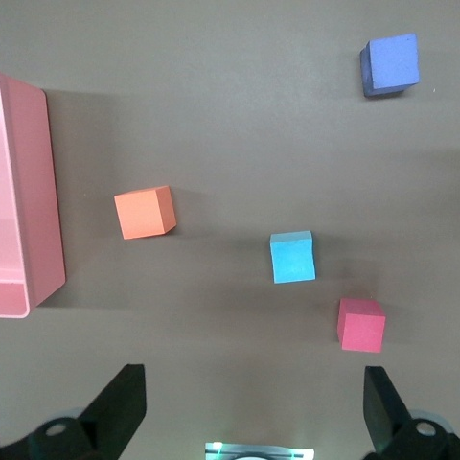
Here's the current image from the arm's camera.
How wide does the hand have to open to take the block at (x=146, y=211)?
Answer:
roughly 7.6 cm
How far from the camera would you say the block at (x=146, y=211) is?
Answer:
roughly 51.0 cm
